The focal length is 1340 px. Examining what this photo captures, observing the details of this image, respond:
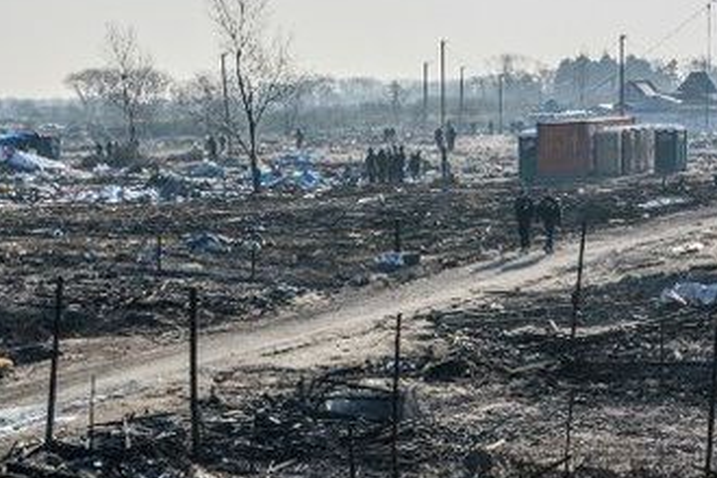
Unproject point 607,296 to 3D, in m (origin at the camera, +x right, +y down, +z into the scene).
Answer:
(4.44, 1.04, 24.38)

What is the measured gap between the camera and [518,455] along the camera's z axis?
14.1 metres

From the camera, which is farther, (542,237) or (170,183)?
(170,183)

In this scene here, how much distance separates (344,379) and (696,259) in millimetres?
12616

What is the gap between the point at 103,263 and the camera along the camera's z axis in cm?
2889

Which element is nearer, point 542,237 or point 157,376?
point 157,376

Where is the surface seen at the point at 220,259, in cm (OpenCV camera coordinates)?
(-305, 45, 2956)

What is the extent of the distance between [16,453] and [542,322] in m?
10.2

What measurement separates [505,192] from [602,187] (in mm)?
3494

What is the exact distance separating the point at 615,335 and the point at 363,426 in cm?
620

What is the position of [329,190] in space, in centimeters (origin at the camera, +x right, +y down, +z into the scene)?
(-105, -173, 4777)

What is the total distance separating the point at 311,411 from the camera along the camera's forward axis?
624 inches

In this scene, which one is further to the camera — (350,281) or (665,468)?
(350,281)

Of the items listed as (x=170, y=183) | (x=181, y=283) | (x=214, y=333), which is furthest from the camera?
(x=170, y=183)

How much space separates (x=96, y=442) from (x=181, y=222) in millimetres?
23048

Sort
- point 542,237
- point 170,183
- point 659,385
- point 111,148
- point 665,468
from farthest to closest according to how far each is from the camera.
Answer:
point 111,148 > point 170,183 > point 542,237 > point 659,385 > point 665,468

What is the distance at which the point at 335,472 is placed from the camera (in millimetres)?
13568

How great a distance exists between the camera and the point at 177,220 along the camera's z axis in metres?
38.1

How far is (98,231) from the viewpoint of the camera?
118 feet

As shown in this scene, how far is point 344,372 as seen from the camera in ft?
59.2

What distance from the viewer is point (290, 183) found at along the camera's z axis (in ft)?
167

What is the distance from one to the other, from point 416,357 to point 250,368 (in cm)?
235

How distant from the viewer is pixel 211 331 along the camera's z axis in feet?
72.0
